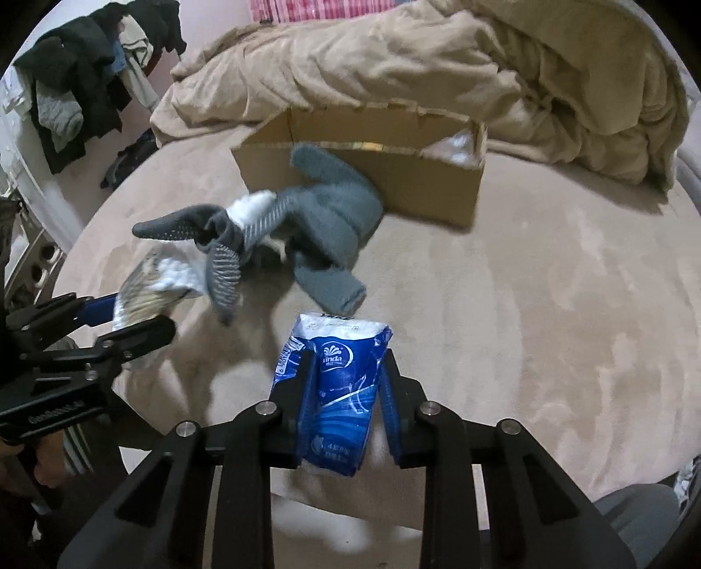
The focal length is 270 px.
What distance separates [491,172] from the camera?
290 millimetres

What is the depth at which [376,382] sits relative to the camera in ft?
0.369

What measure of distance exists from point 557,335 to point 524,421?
7.5cm

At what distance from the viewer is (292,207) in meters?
0.183

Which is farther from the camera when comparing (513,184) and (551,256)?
(513,184)

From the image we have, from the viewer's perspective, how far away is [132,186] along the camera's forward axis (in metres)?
0.417

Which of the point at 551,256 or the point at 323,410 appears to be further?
the point at 551,256

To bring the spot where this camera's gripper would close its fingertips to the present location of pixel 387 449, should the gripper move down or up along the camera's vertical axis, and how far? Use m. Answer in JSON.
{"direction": "down", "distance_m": 0.067}

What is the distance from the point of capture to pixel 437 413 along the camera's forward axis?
2.88 inches

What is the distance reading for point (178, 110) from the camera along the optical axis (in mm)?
480

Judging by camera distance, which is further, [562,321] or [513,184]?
[513,184]

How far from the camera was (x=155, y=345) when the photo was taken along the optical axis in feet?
0.408

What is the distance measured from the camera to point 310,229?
184mm

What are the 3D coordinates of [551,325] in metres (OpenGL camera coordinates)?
(0.165, -0.031, -0.170)

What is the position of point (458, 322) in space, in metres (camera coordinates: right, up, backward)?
(0.082, -0.026, -0.183)

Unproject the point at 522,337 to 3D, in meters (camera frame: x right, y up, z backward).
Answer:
(0.132, -0.038, -0.169)

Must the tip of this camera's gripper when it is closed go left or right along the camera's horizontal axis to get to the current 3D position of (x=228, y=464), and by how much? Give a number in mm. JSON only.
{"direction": "left", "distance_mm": 31}

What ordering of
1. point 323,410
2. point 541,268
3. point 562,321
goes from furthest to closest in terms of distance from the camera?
point 541,268 > point 562,321 > point 323,410

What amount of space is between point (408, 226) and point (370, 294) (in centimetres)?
7.7

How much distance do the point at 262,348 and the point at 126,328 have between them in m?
0.102

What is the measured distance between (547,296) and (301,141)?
1.156 ft

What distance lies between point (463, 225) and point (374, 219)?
0.082 meters

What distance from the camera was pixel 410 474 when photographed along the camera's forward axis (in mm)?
137

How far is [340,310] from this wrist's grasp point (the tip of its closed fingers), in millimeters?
59

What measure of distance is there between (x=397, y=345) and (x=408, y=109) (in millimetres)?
257

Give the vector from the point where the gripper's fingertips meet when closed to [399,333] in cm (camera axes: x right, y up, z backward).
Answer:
(3.6, 0.4, -5.6)

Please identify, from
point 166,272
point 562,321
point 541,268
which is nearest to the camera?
point 166,272
